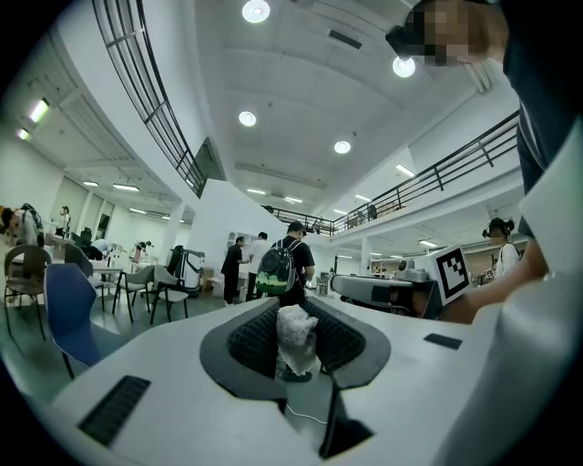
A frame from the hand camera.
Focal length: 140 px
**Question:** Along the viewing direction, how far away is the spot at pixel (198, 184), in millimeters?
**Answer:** 4539 mm

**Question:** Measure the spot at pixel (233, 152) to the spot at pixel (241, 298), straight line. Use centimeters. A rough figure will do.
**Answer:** 699 cm

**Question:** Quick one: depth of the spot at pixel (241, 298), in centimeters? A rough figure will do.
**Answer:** 347 cm

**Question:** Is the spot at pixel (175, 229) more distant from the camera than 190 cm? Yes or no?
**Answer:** Yes

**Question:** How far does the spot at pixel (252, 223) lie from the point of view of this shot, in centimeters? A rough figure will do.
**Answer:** 487 cm

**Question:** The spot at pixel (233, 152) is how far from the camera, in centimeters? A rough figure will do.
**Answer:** 644 cm

